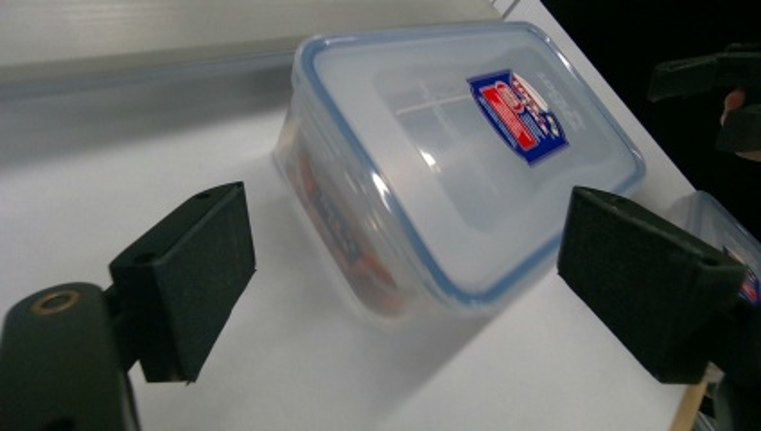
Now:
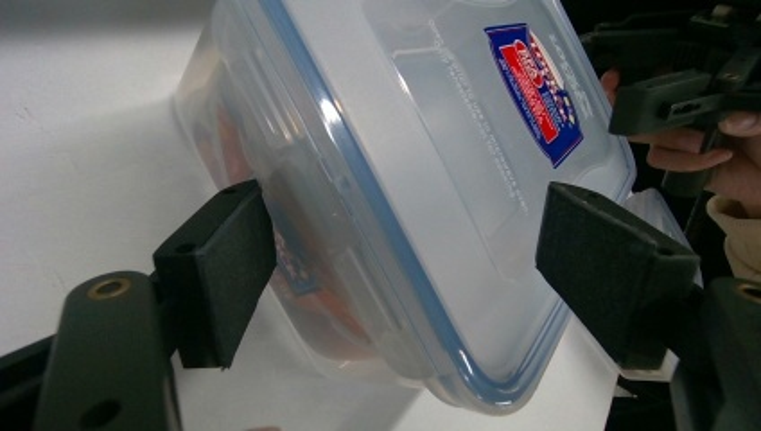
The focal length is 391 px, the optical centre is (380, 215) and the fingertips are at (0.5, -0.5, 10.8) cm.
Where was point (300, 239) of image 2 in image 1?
[347, 223]
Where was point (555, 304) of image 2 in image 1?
[535, 252]
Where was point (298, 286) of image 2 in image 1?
[351, 256]
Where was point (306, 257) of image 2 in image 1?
[352, 234]
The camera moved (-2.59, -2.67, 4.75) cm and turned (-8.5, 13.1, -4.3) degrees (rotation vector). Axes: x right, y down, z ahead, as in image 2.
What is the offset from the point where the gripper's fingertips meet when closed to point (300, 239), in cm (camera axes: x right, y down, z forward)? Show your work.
Match in image 1: (347, 223)
Lens distortion: small
Corrected for the turn = (347, 223) rotated by (8.5, -13.1, 4.3) degrees = (254, 157)
Disparity in y = 157 − 239 = -82 px
Pixels from centre = 157 − 215 = -58 px
Depth = (focal length × move down − pixels from centre × move ahead) ÷ disparity = (391 × (-2.67) − (-58) × 4.75) ÷ (-82) = (-1043.97 − (-275.5)) ÷ (-82) = -768.47 ÷ (-82) = 9.4 cm
Right of the camera = (x − centre x) × depth ÷ focal length = (300 − 380) × 9.4 ÷ 391 = -1.9 cm
Down from the camera = (y − centre y) × depth ÷ focal length = (239 − 215) × 9.4 ÷ 391 = 0.6 cm
From the fingertips = (right, down, depth) − fingertips = (-1.9, 0.6, 9.4) − (0.5, -0.5, 10.8) = (-2.4, 1.1, -1.4) cm
Between the fingers? maybe
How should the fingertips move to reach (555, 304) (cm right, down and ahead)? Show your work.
Match in image 1: (535, 252)
Lens distortion: small
Corrected for the turn = (535, 252) rotated by (8.5, -13.1, 4.3) degrees = (437, 201)
Disparity in x = 437 − 555 = -118 px
Pixels from centre = 437 − 380 = 57 px
Depth = (focal length × move right − pixels from centre × move ahead) ÷ disparity = (391 × (-2.59) − 57 × 4.75) ÷ (-118) = (-1012.69 − 270.75) ÷ (-118) = -1283.44 ÷ (-118) = 10.9 cm
Right of the camera = (x − centre x) × depth ÷ focal length = (555 − 380) × 10.9 ÷ 391 = 4.9 cm
Down from the camera = (y − centre y) × depth ÷ focal length = (304 − 215) × 10.9 ÷ 391 = 2.5 cm
From the fingertips = (right, down, depth) − fingertips = (4.9, 2.5, 10.9) − (0.5, -0.5, 10.8) = (4.4, 3.0, 0.1) cm
Between the fingers? no
